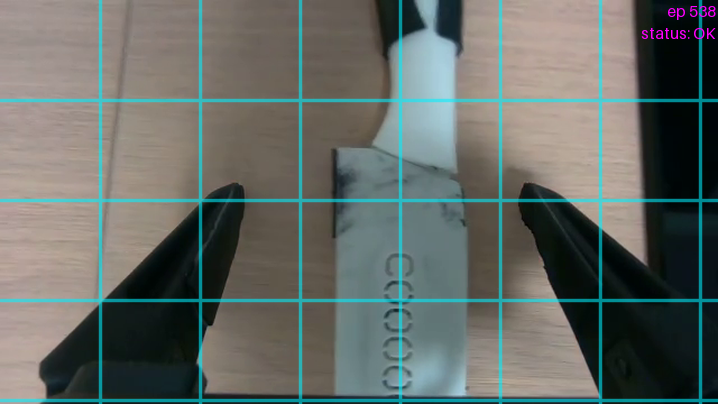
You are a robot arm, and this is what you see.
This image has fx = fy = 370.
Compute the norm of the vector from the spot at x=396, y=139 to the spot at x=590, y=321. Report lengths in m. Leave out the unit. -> 0.085
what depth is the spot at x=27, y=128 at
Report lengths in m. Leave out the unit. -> 0.155
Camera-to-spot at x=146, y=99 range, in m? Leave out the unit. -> 0.156
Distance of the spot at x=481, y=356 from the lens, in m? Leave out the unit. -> 0.148
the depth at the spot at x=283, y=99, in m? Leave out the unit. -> 0.157
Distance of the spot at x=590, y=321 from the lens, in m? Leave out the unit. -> 0.089
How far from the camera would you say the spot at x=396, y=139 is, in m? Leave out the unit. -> 0.141
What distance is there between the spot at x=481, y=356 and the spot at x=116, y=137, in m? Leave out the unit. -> 0.177
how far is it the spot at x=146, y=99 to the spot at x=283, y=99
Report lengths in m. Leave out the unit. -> 0.058
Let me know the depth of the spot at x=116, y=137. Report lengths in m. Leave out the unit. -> 0.154
